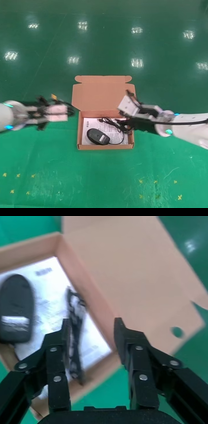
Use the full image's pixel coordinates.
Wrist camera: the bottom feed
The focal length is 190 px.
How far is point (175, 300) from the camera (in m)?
0.38
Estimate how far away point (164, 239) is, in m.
0.43
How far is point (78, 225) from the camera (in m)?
0.36
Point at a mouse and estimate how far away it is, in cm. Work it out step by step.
Position in the image: (14, 307)
Edge pixels: (13, 344), (16, 274)
Span in the image = √((16 − 13)² + (344 − 274)²) = 70 px
True span ≈ 11.3 cm
Depth = focal length × true span / span in the image = 190 × 11.3 / 70 = 30.7 cm
